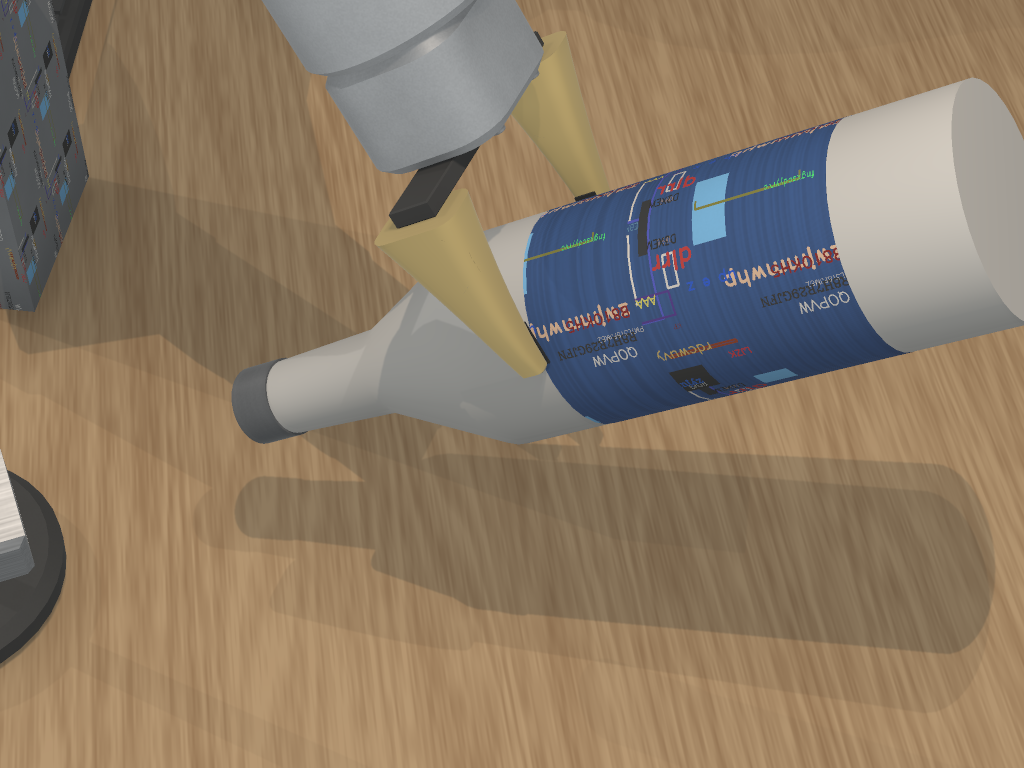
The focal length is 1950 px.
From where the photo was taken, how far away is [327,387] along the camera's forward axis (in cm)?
71.1

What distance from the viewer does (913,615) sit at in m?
0.799

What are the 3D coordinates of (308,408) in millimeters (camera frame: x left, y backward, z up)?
(75, -720, -9)

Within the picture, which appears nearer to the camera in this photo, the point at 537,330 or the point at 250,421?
the point at 537,330

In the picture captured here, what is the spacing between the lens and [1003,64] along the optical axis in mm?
1030

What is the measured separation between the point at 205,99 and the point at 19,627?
1.110 ft

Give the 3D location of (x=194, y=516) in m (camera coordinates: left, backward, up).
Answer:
(0.135, -0.830, -0.056)

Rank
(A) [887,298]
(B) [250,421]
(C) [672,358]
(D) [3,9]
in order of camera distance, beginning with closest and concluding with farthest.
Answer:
(A) [887,298] < (C) [672,358] < (B) [250,421] < (D) [3,9]

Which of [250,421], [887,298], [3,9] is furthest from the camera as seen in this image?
[3,9]

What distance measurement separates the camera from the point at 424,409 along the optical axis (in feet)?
2.241

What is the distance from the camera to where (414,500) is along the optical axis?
2.744 ft

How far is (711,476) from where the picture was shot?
84.6 centimetres

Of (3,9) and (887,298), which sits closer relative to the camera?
(887,298)

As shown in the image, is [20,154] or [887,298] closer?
[887,298]

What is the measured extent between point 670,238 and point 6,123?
36.3cm

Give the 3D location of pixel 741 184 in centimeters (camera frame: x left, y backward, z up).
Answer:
(-7.0, -60.0, 6.1)

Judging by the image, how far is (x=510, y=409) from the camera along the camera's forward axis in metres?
0.655

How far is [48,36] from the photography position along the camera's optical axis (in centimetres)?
88.7

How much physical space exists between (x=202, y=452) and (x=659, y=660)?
22.2cm

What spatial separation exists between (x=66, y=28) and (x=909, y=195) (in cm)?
59.1

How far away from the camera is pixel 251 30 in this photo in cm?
104.4

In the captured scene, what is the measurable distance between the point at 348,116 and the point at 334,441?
0.272 meters

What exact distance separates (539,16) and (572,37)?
2.5 cm
